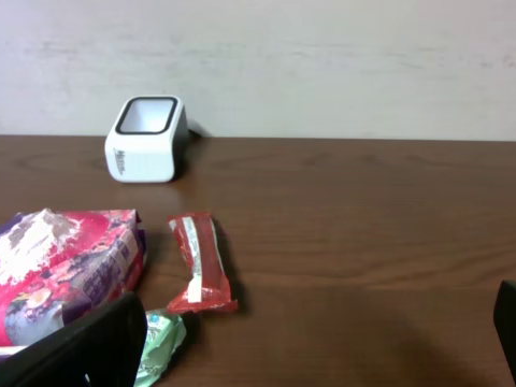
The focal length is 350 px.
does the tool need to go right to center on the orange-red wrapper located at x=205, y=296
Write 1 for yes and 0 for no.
0
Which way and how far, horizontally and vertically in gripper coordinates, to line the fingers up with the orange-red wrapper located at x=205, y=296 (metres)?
left 0.085 m; down 0.118 m
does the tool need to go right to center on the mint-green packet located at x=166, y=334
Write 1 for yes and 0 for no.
0
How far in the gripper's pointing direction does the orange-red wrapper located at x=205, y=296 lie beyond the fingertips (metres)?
0.144 m
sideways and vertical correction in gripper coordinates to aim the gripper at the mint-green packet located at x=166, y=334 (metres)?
left 0.097 m; down 0.111 m
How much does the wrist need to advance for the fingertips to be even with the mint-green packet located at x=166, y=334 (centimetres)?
9.8 cm
